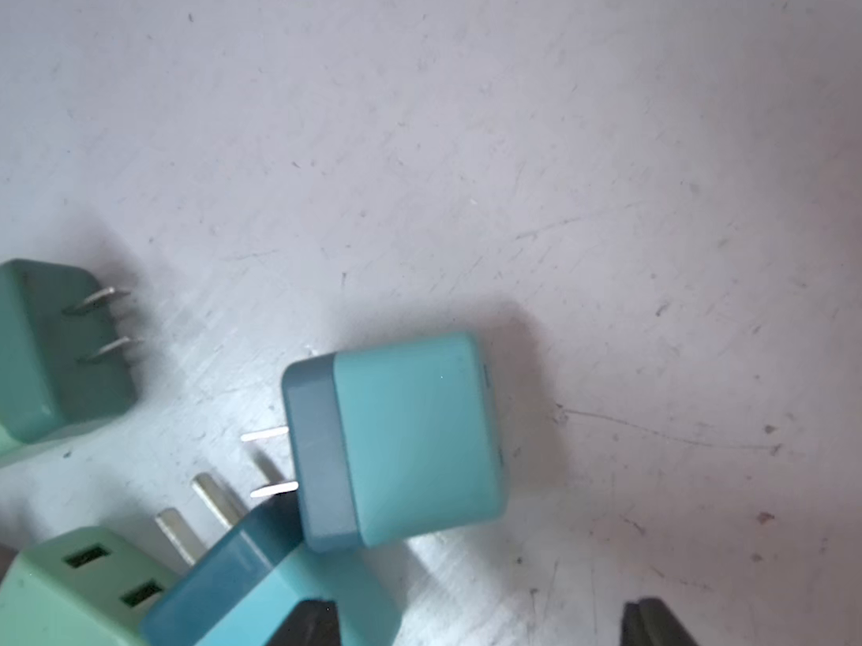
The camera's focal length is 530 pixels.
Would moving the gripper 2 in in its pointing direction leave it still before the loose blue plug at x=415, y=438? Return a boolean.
False
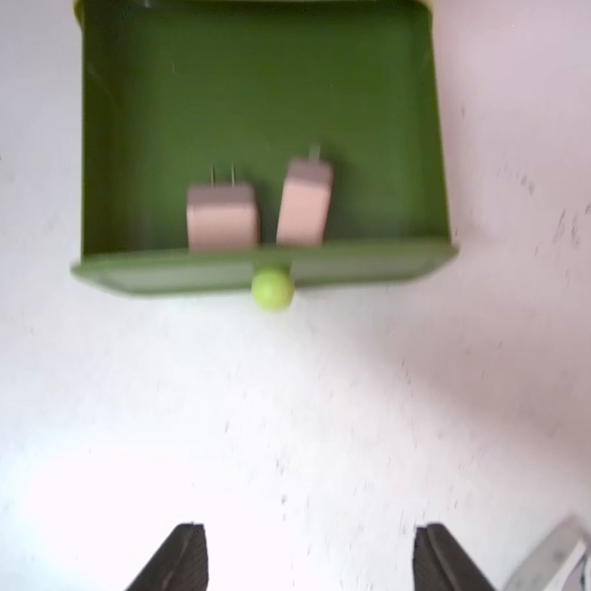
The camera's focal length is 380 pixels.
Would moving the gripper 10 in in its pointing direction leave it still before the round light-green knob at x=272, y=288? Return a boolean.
False
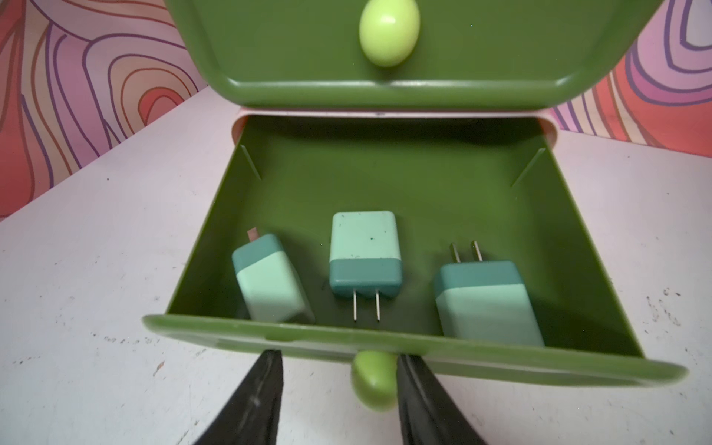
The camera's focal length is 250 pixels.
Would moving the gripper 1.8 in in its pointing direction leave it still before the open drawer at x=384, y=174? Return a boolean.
True
